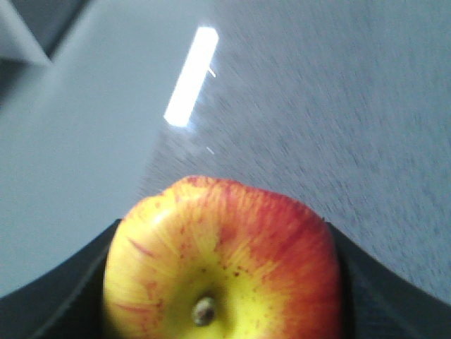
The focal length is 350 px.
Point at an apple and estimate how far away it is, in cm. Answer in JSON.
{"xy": [215, 258], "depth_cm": 8.5}
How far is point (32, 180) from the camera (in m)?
1.334
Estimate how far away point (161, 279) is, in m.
0.083
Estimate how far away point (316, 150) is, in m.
0.475
